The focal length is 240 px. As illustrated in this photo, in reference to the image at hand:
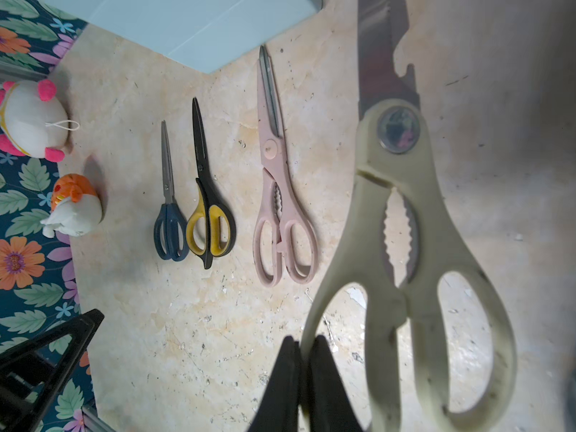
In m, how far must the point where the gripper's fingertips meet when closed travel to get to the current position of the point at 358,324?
0.12

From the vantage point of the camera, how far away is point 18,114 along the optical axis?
39.3cm

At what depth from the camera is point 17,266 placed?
52.8cm

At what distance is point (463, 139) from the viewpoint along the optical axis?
0.15 metres

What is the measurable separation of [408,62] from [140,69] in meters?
0.33

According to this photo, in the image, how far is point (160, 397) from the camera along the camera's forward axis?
38.8cm

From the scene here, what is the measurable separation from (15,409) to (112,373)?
376 millimetres

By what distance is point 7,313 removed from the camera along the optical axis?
1.675ft

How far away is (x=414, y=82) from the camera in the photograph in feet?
0.51

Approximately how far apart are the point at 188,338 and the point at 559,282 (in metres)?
0.36

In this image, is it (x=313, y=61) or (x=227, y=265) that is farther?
(x=227, y=265)

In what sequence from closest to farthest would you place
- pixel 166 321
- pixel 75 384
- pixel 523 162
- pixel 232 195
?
pixel 523 162, pixel 232 195, pixel 166 321, pixel 75 384

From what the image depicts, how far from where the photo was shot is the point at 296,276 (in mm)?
215

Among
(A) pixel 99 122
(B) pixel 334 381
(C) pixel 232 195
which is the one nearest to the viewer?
(B) pixel 334 381

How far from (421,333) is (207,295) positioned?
10.42 inches

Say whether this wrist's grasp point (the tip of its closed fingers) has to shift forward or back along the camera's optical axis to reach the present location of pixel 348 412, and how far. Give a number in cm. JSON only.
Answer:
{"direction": "back", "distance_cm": 3.8}

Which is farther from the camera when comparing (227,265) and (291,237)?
(227,265)

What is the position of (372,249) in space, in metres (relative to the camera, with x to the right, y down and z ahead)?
(0.028, 0.010, 0.079)

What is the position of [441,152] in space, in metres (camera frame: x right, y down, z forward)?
(0.099, -0.038, 0.156)

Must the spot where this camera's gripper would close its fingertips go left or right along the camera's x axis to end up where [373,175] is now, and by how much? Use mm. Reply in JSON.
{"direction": "right", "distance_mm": 27}

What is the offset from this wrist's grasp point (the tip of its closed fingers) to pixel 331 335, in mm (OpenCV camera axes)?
(37, 48, 118)

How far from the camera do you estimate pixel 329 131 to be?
19.3 cm

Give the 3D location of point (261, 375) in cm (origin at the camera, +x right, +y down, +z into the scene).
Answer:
(-2.9, 16.1, 26.4)

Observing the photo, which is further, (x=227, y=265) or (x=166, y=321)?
(x=166, y=321)

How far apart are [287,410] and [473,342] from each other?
15.8cm

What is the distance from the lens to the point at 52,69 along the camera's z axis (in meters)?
0.51

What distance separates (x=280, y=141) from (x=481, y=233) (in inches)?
6.21
